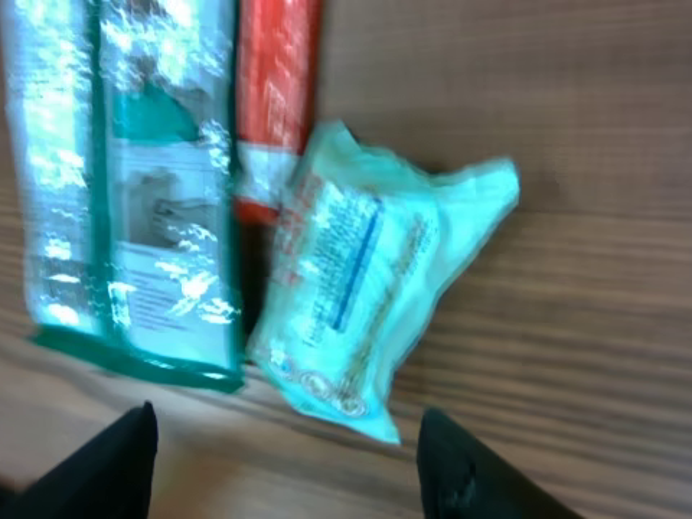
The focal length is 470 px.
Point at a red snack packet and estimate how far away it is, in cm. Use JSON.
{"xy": [280, 29], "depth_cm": 18.2}
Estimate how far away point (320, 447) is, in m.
0.232
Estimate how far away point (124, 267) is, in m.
0.227
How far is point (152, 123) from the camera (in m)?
0.201
